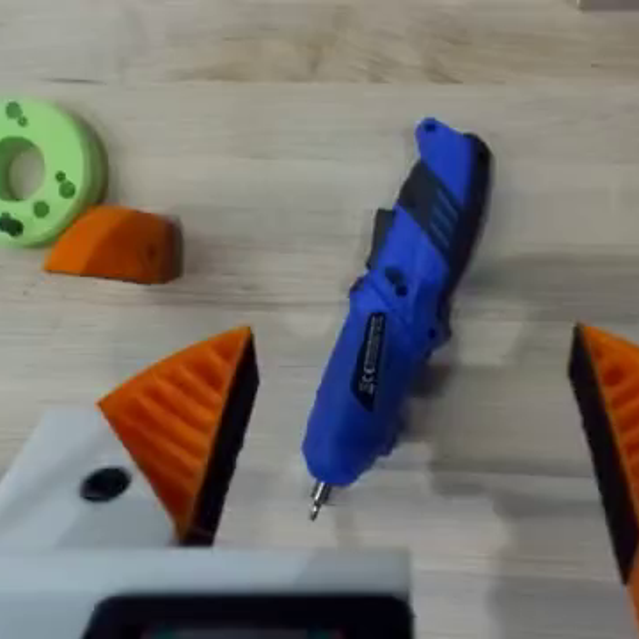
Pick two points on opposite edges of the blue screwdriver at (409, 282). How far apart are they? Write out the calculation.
Real size ≈ 19.5 cm
Opposite edges: (343, 484), (459, 132)
Apparent size = √((459 - 343)² + (484 - 132)²) = 371 px
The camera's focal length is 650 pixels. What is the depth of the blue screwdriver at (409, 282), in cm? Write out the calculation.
Distance from the camera = focal length × real size / apparent size = 650 × 19.5 / 371 = 34.2 cm
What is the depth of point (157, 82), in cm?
39.0
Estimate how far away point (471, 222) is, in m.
0.346
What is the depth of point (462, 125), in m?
0.376
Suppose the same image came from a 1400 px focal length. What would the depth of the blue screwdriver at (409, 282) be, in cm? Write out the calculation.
Distance from the camera = focal length × real size / apparent size = 1400 × 19.5 / 371 = 73.6 cm
